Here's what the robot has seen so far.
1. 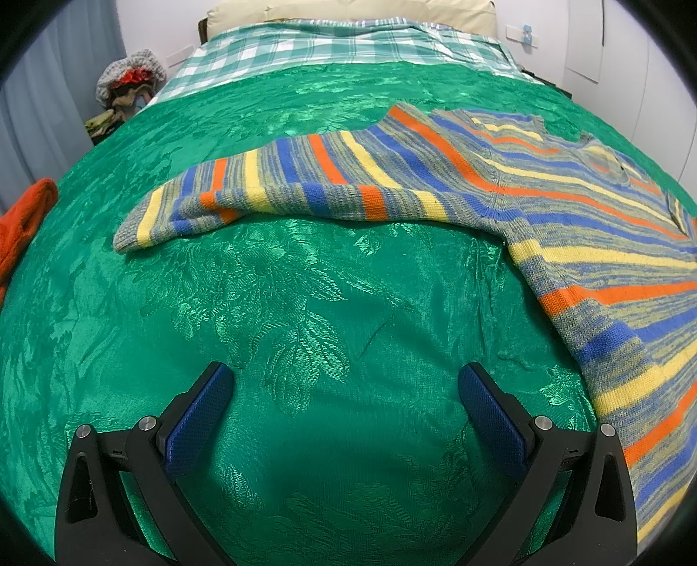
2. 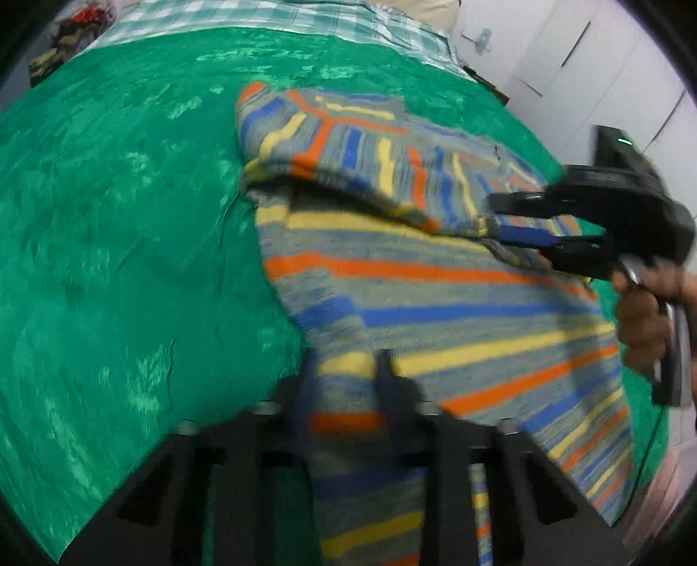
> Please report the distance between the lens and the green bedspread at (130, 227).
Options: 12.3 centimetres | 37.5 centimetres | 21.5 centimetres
12.3 centimetres
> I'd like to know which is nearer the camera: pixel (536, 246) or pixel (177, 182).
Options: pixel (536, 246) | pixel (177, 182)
pixel (177, 182)
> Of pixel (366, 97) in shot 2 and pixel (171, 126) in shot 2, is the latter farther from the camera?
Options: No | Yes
No
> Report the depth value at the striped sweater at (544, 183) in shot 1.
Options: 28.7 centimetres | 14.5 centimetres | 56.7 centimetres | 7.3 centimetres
14.5 centimetres
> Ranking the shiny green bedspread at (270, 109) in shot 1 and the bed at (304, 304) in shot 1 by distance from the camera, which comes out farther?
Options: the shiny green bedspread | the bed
the shiny green bedspread
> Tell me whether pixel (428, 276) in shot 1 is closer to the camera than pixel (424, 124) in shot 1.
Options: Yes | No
Yes
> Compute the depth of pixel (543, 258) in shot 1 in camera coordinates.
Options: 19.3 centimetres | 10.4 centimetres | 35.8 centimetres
10.4 centimetres
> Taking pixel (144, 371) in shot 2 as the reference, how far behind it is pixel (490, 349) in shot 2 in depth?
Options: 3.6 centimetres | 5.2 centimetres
5.2 centimetres
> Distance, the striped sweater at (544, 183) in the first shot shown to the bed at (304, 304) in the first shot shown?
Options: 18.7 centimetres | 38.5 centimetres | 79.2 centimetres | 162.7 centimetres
18.7 centimetres
